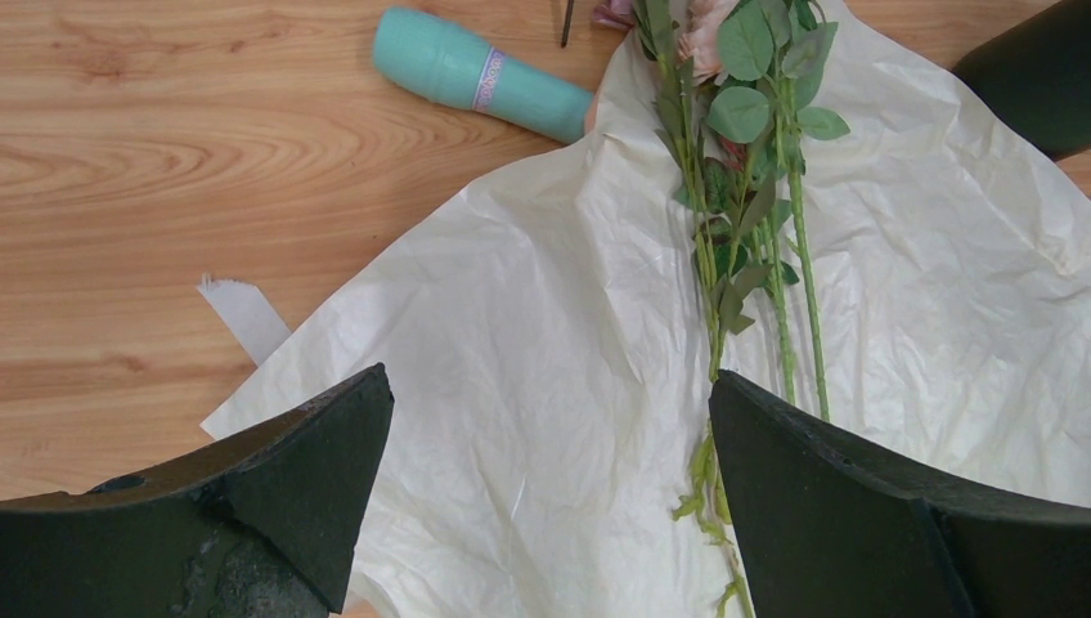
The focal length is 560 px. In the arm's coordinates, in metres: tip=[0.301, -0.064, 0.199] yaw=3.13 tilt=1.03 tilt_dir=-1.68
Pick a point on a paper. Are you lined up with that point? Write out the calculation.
Paper: pixel (524, 314)
Going straight down, the gripper lands at: (505, 384)
Error right in the picture ≈ 0.009 m
Error up in the picture ≈ 0.036 m
Picture right, in the arm's axes = (cos(yaw), sin(yaw)) = (cos(3.13), sin(3.13)) = (-1.000, 0.012)
Picture up, in the arm's axes = (-sin(yaw), cos(yaw)) = (-0.012, -1.000)
Move = error right · picture right + error up · picture up = 0.009 · (-1.000, 0.012) + 0.036 · (-0.012, -1.000) = (-0.009, -0.036) m
New position = tip + move = (0.301, -0.064) + (-0.009, -0.036) = (0.292, -0.100) m
Distance to move = √((-0.009)² + (-0.036)²) = 0.037 m
Lined up (within 0.02 m)? 0.037 ≥ 0.02, so no
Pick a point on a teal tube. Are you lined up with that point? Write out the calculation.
Teal tube: pixel (430, 54)
Going straight down, the gripper lands at: (505, 384)
Error right in the picture ≈ -0.046 m
Error up in the picture ≈ 0.178 m
Picture right, in the arm's axes = (cos(yaw), sin(yaw)) = (cos(3.13), sin(3.13)) = (-1.000, 0.012)
Picture up, in the arm's axes = (-sin(yaw), cos(yaw)) = (-0.012, -1.000)
Move = error right · picture right + error up · picture up = -0.046 · (-1.000, 0.012) + 0.178 · (-0.012, -1.000) = (0.044, -0.179) m
New position = tip + move = (0.301, -0.064) + (0.044, -0.179) = (0.345, -0.243) m
Distance to move = √(0.044² + (-0.179)²) = 0.184 m
Lined up (within 0.02 m)? 0.184 ≥ 0.02, so no
